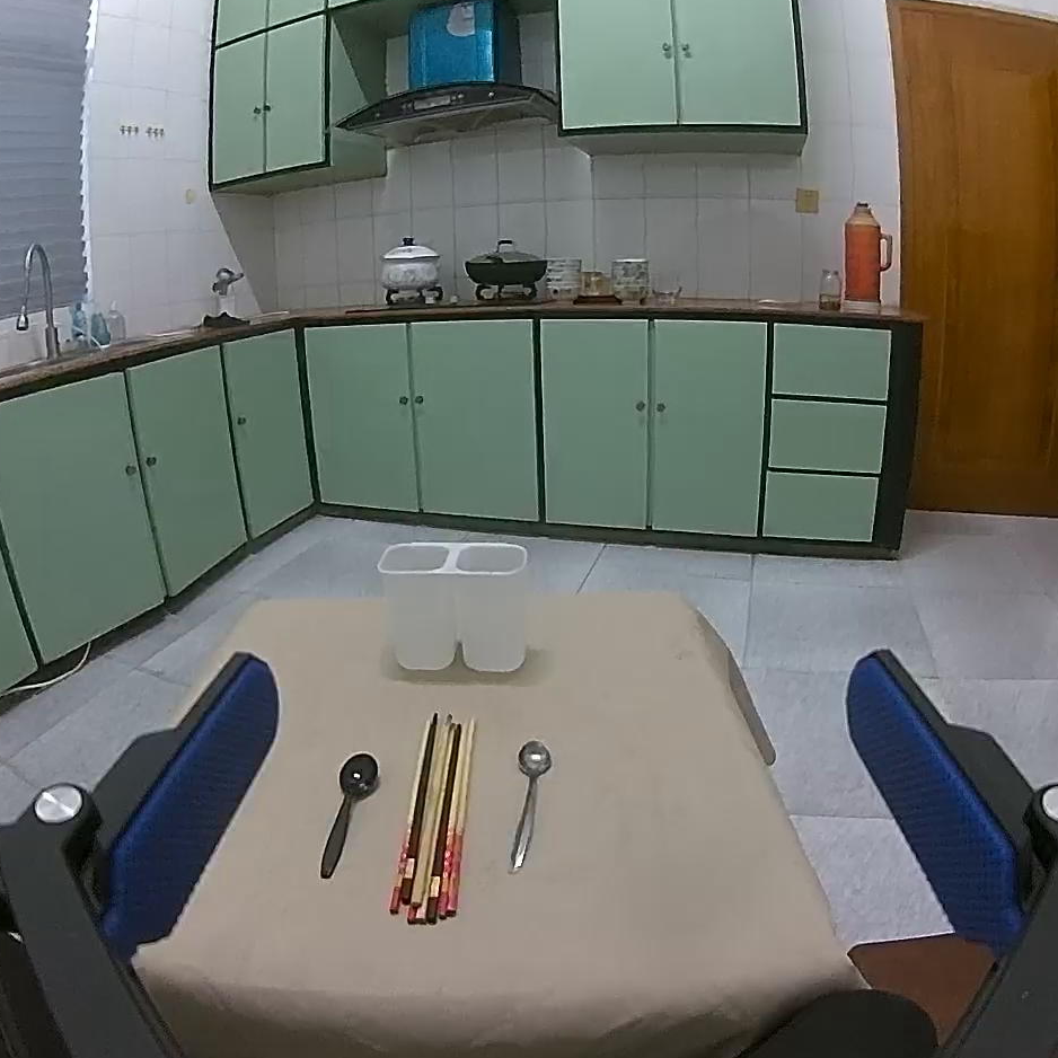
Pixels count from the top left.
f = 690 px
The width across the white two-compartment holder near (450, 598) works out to 143 mm.
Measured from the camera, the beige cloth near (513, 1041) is 322 mm away.
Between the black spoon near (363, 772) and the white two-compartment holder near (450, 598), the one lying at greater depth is the white two-compartment holder.
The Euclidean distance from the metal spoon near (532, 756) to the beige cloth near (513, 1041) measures 277 mm.
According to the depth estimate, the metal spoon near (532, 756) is 580 mm from the camera.
